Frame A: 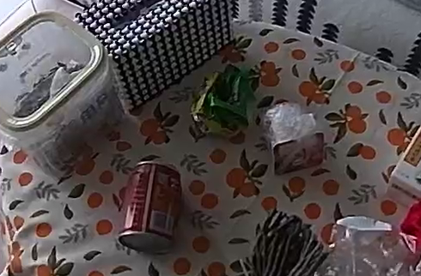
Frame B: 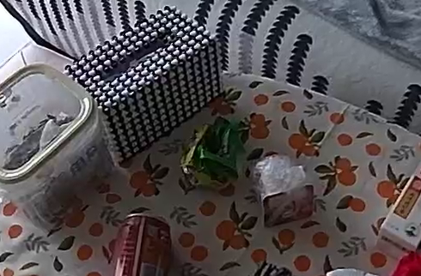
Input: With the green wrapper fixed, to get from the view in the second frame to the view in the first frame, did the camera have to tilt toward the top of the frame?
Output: no
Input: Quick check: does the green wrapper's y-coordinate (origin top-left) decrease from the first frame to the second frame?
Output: no
